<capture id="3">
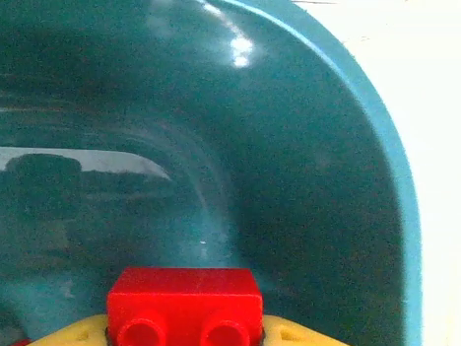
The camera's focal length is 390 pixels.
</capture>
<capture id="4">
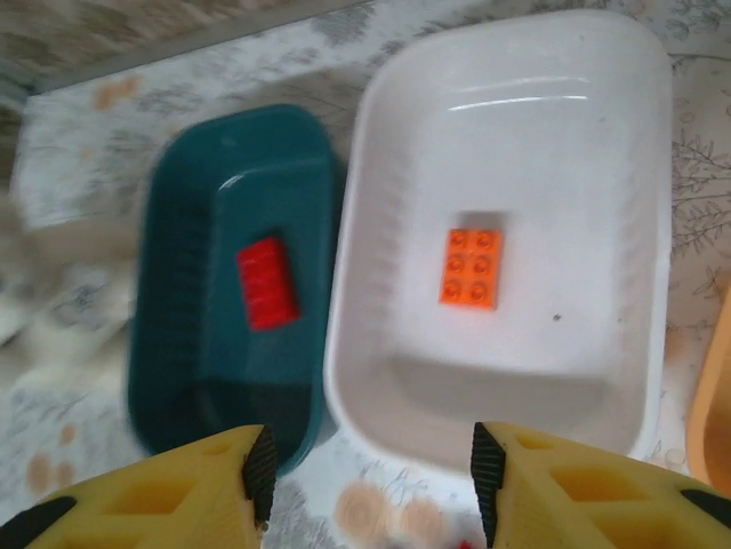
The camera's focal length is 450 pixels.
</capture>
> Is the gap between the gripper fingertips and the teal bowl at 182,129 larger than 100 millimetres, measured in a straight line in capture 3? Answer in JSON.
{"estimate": false}
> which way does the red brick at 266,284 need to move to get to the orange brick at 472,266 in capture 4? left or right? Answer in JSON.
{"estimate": "right"}
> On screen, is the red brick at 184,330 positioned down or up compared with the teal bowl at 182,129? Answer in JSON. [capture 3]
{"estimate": "down"}
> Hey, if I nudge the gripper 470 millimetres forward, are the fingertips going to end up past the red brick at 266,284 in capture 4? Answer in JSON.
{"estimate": true}
